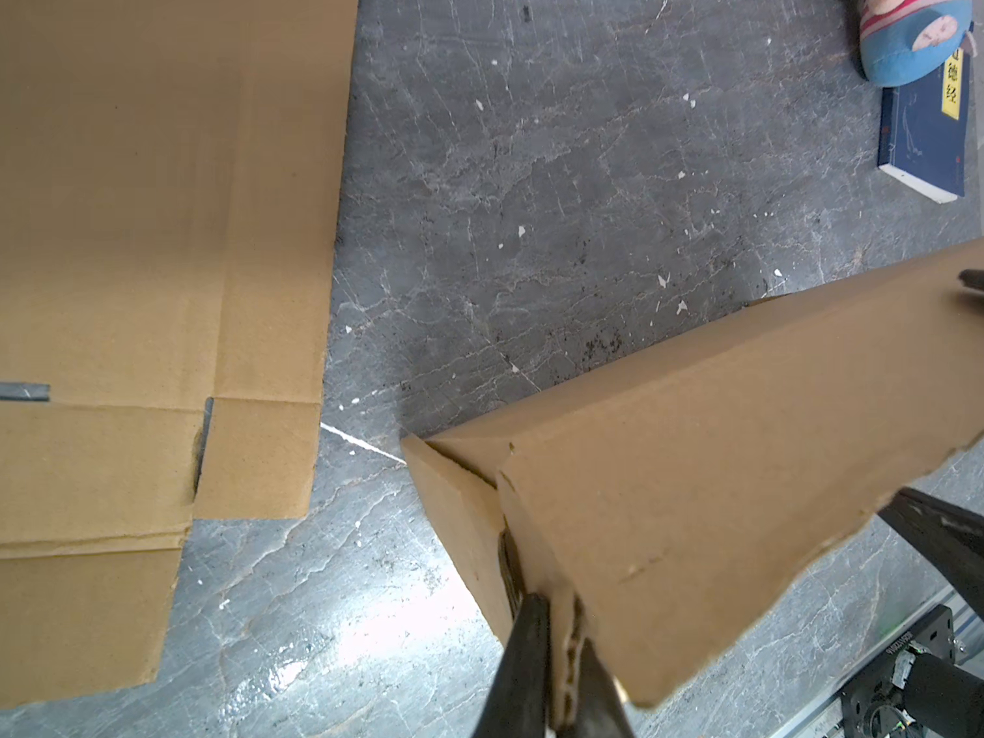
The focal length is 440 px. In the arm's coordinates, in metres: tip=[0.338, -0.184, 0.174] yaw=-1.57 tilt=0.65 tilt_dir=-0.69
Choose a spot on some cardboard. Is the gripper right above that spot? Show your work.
Cardboard: at (137, 134)
Where the gripper would land: (547, 623)
Error right in the image: about -0.117 m
Error up in the image: about 0.146 m
Image right, in the arm's axes = (cos(yaw), sin(yaw)) = (cos(-1.57), sin(-1.57)) = (0.001, -1.000)
Image up, in the arm's axes = (-sin(yaw), cos(yaw)) = (1.000, 0.001)
Move = error right * image right + error up * image up = -0.117 * (0.001, -1.000) + 0.146 * (1.000, 0.001) = (0.146, 0.117) m
Goal = tip + move = (0.338, -0.184) + (0.146, 0.117) = (0.484, -0.067) m
Length of the move = sqrt(0.146^2 + 0.117^2) = 0.187 m
Lined up (within 0.02 m)? 0.187 >= 0.02, so no
